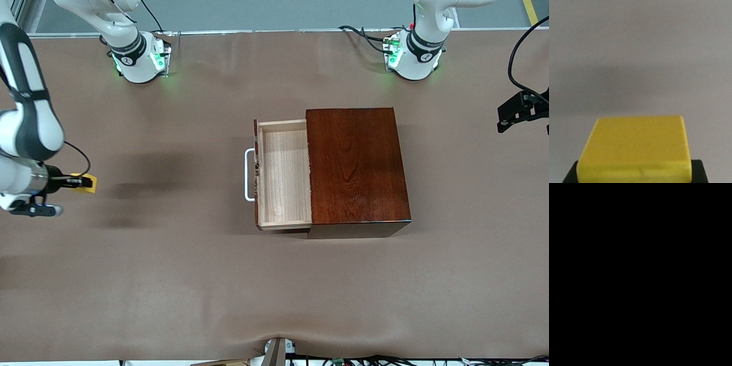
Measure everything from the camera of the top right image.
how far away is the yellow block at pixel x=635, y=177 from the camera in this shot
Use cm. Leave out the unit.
12.6
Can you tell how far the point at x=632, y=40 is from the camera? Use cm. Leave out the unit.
27.8
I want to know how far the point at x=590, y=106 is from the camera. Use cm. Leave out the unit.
31.6
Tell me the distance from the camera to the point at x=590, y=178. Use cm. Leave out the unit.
12.7
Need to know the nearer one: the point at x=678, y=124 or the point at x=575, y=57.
point at x=678, y=124
